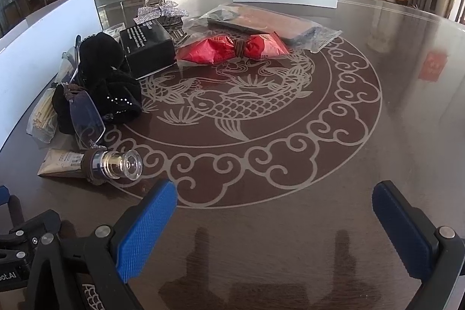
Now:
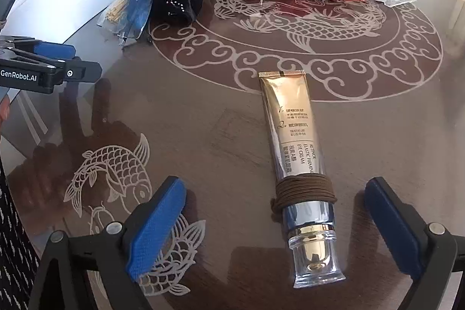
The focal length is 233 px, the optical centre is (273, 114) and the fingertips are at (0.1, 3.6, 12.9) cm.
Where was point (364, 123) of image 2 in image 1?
[317, 210]
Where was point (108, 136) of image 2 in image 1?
[78, 278]
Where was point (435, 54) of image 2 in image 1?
[374, 93]
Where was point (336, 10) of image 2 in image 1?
[261, 73]
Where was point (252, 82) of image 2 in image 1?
[193, 194]
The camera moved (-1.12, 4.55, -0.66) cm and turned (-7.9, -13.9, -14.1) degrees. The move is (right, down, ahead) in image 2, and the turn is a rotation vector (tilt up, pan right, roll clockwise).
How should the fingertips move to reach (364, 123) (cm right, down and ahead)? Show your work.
Same point in image 1: (317, 210)
Lens distortion: too large to triangulate
Depth ~ 14.1 cm
Right of the camera ~ 5.9 cm
Down from the camera ~ 0.5 cm
Offset = (right, down, depth) - fingertips = (5.9, 0.5, 14.1) - (0.1, 3.6, 12.9) = (5.8, -3.1, 1.2) cm
Would closing now pinch that exact spot? no
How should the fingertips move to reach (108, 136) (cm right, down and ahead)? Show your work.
Same point in image 1: (78, 278)
Lens distortion: too large to triangulate
Depth ~ 13.5 cm
Right of the camera ~ -11.8 cm
Down from the camera ~ 1.5 cm
Offset = (right, down, depth) - fingertips = (-11.8, 1.5, 13.5) - (0.1, 3.6, 12.9) = (-11.9, -2.1, 0.6) cm
Would closing now pinch that exact spot? no
